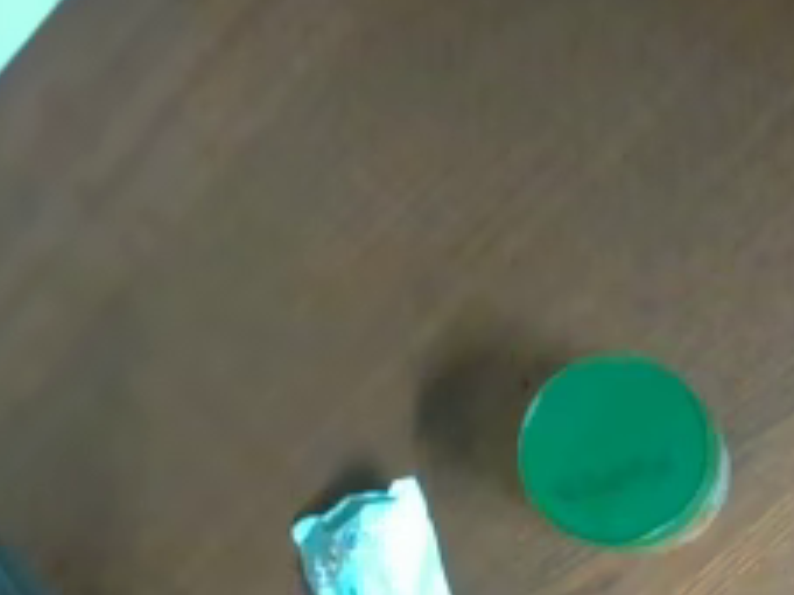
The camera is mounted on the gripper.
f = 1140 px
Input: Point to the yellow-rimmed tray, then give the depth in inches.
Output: This image doesn't seem to have a yellow-rimmed tray in it.
